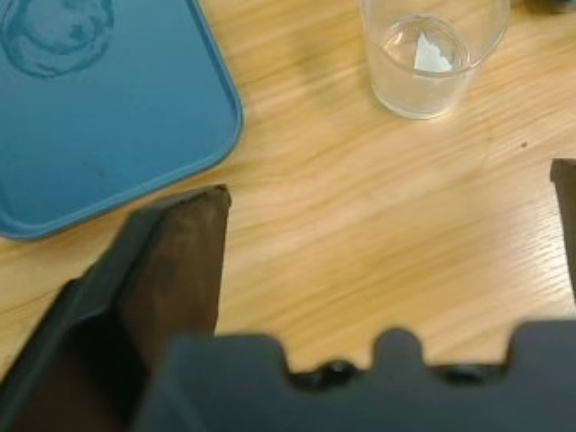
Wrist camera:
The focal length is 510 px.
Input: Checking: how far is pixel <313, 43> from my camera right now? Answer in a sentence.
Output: Seen from the camera, pixel <313, 43> lies at a depth of 33.2 centimeters.
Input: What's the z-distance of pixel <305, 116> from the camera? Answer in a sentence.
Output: Seen from the camera, pixel <305, 116> lies at a depth of 32.8 centimeters.
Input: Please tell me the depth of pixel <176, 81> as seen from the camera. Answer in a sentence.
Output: Seen from the camera, pixel <176, 81> lies at a depth of 34.1 centimeters.
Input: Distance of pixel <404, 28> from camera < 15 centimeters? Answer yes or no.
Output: No
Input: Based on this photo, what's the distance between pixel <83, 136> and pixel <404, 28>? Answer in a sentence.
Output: The estimated distance from pixel <404, 28> to pixel <83, 136> is 21.3 centimeters.
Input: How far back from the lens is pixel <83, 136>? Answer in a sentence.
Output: The estimated depth of pixel <83, 136> from the camera is 34.8 centimeters.
